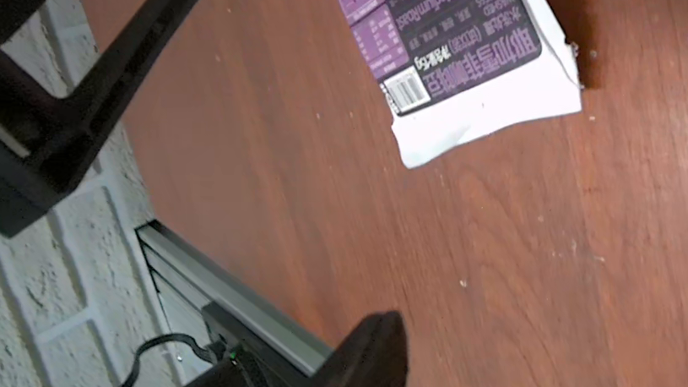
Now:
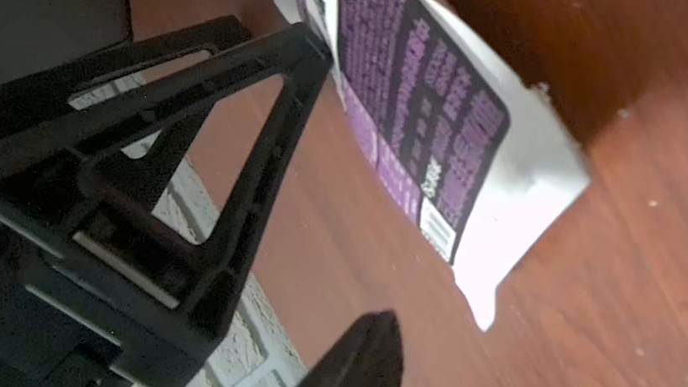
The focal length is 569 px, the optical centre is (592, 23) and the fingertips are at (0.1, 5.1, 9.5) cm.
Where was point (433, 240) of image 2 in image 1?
[392, 95]
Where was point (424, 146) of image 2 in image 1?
[440, 36]
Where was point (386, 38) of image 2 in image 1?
out of view
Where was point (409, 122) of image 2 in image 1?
[433, 15]
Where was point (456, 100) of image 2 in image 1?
[499, 24]
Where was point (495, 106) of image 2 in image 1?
[533, 41]
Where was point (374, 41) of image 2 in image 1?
out of view
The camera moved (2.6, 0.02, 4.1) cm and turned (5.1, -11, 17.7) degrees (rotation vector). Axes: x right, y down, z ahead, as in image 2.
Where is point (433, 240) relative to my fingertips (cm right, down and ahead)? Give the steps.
Same point in image 1: (392, 95)
Lens distortion: small
With the camera's turn undone = (392, 95) rotated by (-5.1, 11, -17.7) degrees = (542, 182)
Shift in x = 542 - 433 = 109 px
Pixels from centre = 542 - 592 = -50 px
Depth = (focal length × move right - pixels from centre × move ahead) / shift = (569 × 2.6 - (-50) × 4.1) / 109 = (1479.4 - (-205)) / 109 = 1684.4 / 109 = 15.5 cm
Right of the camera ≈ -4.3 cm
Down from the camera ≈ 5.5 cm
Offset = (right, down, depth) - fingertips = (-4.3, 5.5, 15.5) - (0.1, 5.1, 9.5) = (-4.4, 0.4, 6.0) cm
Between the fingers? no
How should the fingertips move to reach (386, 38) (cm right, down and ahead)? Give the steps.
Same point in image 1: out of view, so can't triangulate
Depth by eye ≈ 12.6 cm
Right of the camera = (x - centre x) × depth / focal length = (386 - 592) × 12.6 / 569 = -4.6 cm
Down from the camera = (y - centre y) × depth / focal length = (38 - 23) × 12.6 / 569 = 0.3 cm
Offset = (right, down, depth) - fingertips = (-4.6, 0.3, 12.6) - (0.1, 5.1, 9.5) = (-4.7, -4.8, 3.1) cm
Between the fingers? no
